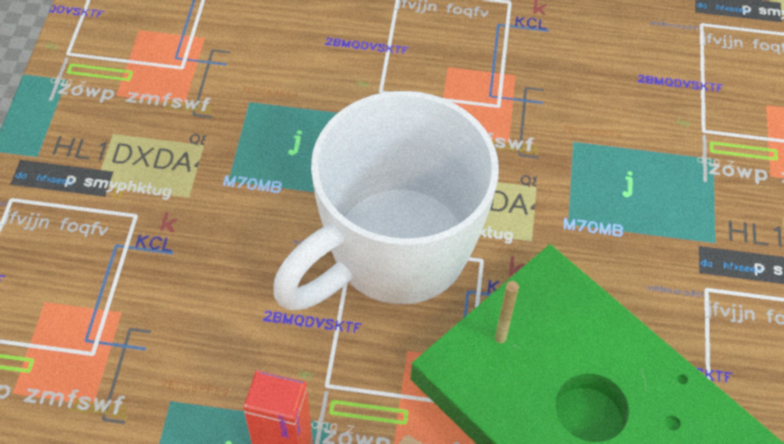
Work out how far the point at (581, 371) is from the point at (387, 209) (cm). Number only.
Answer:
12.6
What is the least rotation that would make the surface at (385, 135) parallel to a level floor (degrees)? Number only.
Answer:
84
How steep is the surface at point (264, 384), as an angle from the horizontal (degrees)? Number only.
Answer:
0
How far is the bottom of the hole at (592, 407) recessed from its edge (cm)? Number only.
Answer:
1.5
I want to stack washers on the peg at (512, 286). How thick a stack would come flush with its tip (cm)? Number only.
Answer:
4.7
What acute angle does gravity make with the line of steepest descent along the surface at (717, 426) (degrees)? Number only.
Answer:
90
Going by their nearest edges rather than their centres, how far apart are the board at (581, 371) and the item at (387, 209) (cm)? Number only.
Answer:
1.8
